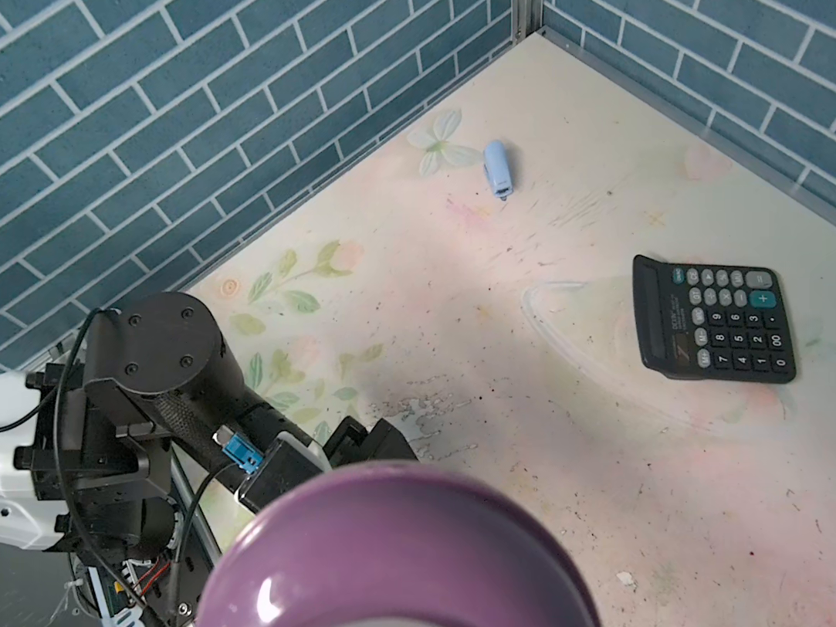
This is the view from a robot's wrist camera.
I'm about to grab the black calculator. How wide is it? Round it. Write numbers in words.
fifteen centimetres

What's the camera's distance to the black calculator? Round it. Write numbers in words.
fifty-two centimetres

